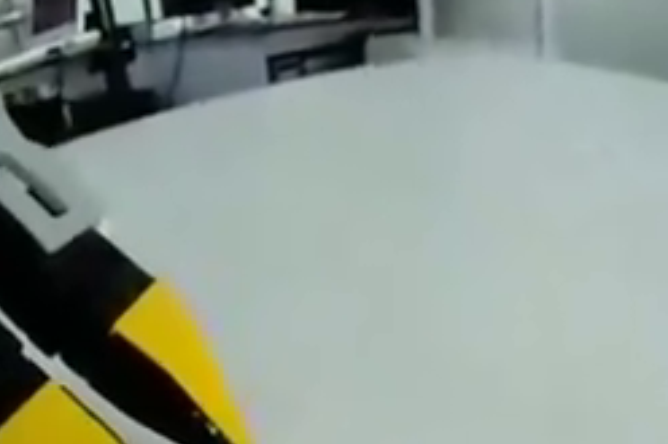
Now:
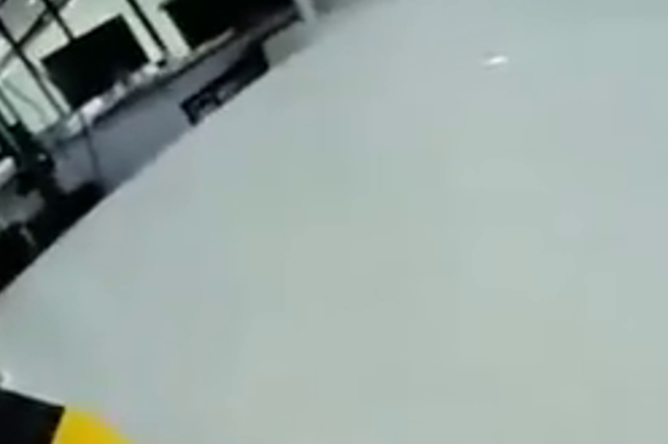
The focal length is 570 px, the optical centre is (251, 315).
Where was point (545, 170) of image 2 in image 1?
[640, 284]
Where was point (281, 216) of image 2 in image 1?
[362, 205]
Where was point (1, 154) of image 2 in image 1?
[91, 24]
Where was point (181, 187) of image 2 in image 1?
[259, 132]
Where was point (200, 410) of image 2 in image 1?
[228, 363]
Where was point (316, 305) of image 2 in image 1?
[382, 309]
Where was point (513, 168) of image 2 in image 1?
[610, 267]
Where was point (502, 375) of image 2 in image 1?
out of view
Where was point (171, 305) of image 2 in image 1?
[220, 241]
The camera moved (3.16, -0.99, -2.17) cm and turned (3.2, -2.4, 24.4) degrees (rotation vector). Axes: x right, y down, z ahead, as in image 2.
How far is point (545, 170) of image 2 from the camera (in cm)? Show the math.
In image 1: (640, 284)
Lens distortion: too large to triangulate
Estimated depth ≈ 23.7 cm
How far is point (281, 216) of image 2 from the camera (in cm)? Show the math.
In image 1: (362, 205)
Lens distortion: small
Without the rotation = (362, 205) rotated by (-3.2, 2.4, -24.4) degrees = (336, 195)
Parallax in x = 336 - 281 = 55 px
Pixels from centre = 336 - 251 = 85 px
Depth = (focal length * move right - pixels from centre * move ahead) / parallax = (570 * 3.16 - 85 * (-2.17)) / 55 = (1801.2 - (-184.45)) / 55 = 1985.65 / 55 = 36.1 cm
